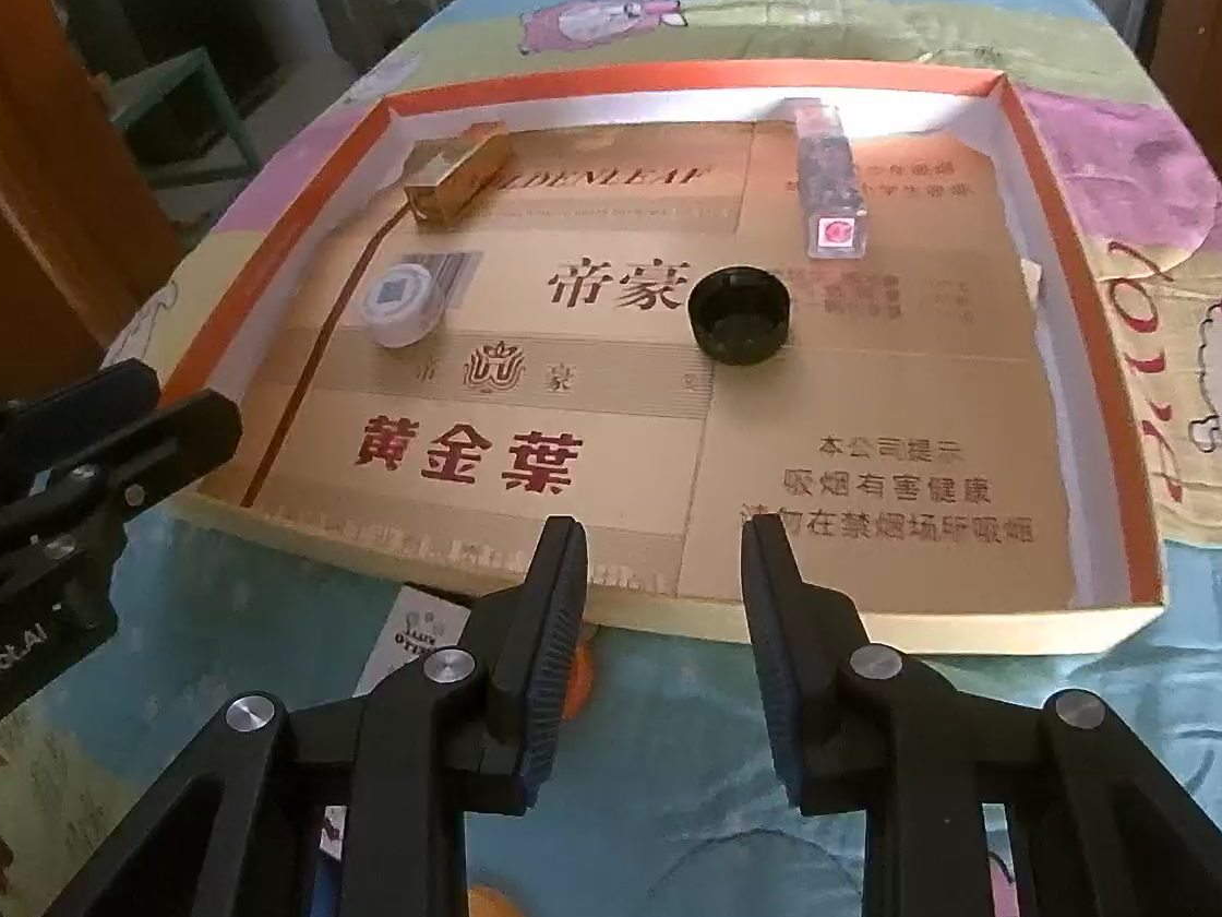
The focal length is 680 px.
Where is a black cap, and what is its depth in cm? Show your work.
Pixel: (738, 312)
Edges: (689, 316), (789, 316)
Span in the image = 789 - 689 = 100 px
Actual span: about 3.0 cm
Distance from the camera = focal length * actual span / span in the image = 680 * 3.0 / 100 = 20.4 cm
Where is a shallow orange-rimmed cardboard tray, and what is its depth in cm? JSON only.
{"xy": [1075, 227], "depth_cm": 17.8}
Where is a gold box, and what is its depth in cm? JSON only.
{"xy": [453, 174], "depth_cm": 26.2}
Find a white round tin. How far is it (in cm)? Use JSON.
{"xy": [403, 299], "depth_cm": 22.0}
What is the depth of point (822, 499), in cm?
17.0
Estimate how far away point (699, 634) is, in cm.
14.6
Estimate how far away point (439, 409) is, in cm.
20.6
